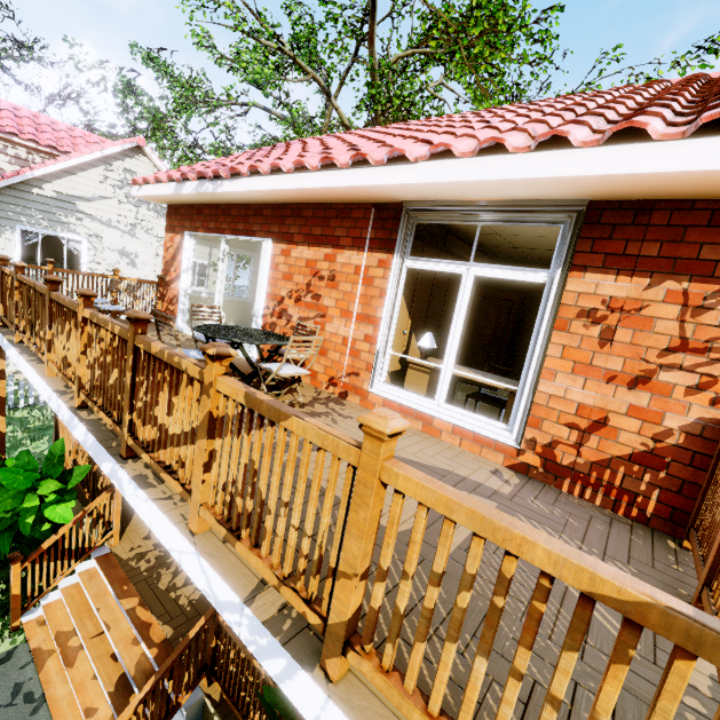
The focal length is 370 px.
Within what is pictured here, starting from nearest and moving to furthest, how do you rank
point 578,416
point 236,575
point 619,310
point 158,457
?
point 236,575 < point 158,457 < point 619,310 < point 578,416

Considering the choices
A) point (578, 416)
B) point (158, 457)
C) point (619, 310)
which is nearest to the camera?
point (158, 457)

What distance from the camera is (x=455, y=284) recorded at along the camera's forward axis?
618 centimetres

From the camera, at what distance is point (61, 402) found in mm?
3519

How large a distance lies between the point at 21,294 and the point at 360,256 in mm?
4547

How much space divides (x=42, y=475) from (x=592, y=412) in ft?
22.2

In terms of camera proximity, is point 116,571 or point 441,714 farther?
point 116,571

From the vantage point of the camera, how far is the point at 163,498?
2359mm

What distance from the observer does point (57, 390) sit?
12.2ft

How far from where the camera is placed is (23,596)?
544 centimetres

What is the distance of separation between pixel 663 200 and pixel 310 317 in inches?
166

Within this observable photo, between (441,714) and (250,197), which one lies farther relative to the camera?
(250,197)

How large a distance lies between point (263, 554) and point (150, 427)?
1.35m

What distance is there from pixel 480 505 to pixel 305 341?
483 cm

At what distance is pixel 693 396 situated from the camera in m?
2.96

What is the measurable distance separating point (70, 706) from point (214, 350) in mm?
5283

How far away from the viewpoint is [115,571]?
17.4 feet

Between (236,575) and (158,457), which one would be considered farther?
(158,457)

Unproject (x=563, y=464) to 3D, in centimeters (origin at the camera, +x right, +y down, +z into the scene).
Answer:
(197, 101, 355)

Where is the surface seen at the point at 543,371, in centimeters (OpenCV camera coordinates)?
(182, 11, 364)

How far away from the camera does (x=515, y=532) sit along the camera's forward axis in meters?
1.01

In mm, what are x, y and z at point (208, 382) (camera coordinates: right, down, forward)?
(-806, 122, 1953)

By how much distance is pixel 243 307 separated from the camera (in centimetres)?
1049
